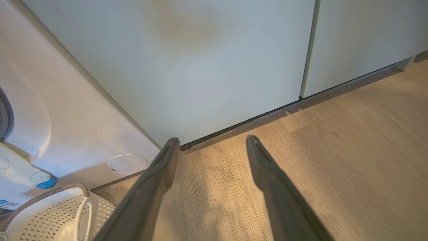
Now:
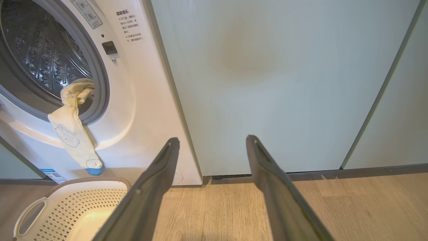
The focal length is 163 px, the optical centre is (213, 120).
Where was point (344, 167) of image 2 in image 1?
[303, 95]
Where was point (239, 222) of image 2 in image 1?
[216, 182]
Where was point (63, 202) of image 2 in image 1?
[27, 229]
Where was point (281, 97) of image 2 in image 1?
[207, 32]
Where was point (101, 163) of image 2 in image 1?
[47, 174]
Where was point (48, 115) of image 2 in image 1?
out of view
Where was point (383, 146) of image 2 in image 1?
[334, 62]
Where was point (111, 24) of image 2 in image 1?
out of view
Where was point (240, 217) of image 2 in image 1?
[216, 177]
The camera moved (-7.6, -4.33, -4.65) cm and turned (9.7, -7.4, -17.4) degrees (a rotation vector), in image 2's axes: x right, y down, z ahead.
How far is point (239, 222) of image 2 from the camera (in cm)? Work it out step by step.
In image 1: (216, 182)
Lens distortion: small
With the camera's turn undone = (216, 182) rotated by (-9.7, 7.4, 17.4) degrees = (213, 217)
Shift in x = 213 - 239 = -26 px
Pixels from centre = 213 - 213 = 0 px
Depth = (focal length * move right - pixels from centre * move ahead) / shift = (163 * (-7.6) - 0 * (-4.65)) / (-26) = (-1238.8 - 0) / (-26) = -1238.8 / (-26) = 47.6 cm
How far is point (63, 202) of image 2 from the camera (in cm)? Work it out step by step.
In image 1: (27, 229)
Lens distortion: too large to triangulate
Depth by eye ≈ 49.4 cm
